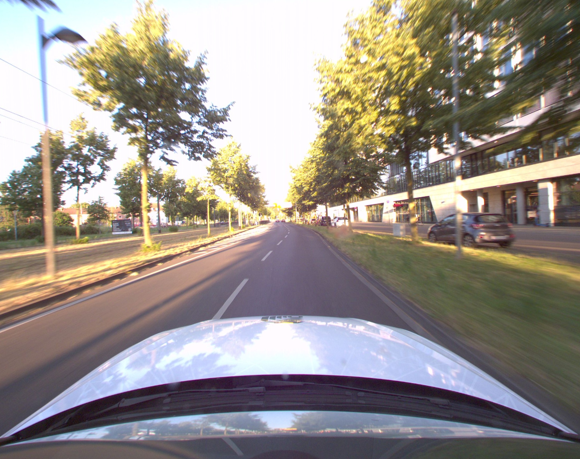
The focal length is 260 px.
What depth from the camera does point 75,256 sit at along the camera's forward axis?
11136 millimetres

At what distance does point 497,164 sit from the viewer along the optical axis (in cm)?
2306

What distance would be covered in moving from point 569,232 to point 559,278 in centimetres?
1366

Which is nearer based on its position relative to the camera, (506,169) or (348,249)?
(348,249)

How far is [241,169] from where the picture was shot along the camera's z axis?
29418mm

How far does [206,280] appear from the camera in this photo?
252 inches

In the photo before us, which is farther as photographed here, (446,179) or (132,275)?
(446,179)

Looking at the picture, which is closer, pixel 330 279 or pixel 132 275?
pixel 330 279

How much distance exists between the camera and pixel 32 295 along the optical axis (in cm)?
464

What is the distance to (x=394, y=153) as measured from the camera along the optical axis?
44.5 ft

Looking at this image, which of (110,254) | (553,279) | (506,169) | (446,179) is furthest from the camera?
(446,179)

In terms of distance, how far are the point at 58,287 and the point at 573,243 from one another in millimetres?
17314

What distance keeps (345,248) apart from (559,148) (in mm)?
6476

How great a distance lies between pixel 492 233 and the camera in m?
10.5

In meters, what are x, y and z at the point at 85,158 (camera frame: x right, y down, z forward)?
(-17.02, -5.79, 20.19)

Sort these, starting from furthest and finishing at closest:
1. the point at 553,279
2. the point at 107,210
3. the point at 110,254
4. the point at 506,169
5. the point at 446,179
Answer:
the point at 107,210
the point at 446,179
the point at 506,169
the point at 110,254
the point at 553,279

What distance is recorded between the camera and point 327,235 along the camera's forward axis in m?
17.7

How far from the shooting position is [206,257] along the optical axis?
10210 millimetres

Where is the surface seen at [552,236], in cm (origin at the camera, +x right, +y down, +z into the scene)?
(1279, 33, 1322)

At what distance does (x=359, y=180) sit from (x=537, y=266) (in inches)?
513

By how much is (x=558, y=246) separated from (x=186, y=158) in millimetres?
16603

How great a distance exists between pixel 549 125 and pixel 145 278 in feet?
31.6

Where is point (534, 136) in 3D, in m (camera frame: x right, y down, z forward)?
(5.25, -1.99, 5.68)
